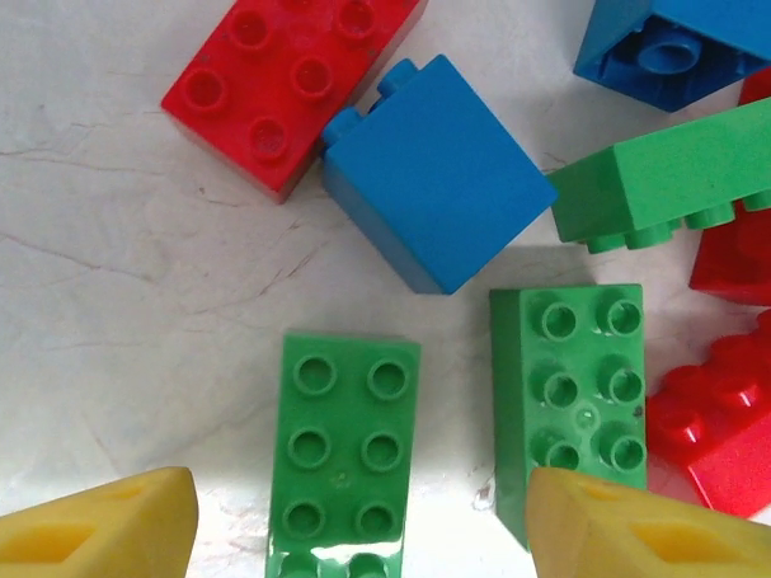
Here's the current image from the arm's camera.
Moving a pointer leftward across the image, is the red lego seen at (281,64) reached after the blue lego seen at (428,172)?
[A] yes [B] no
[A] yes
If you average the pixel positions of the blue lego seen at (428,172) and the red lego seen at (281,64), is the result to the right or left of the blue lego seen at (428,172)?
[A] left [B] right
[A] left
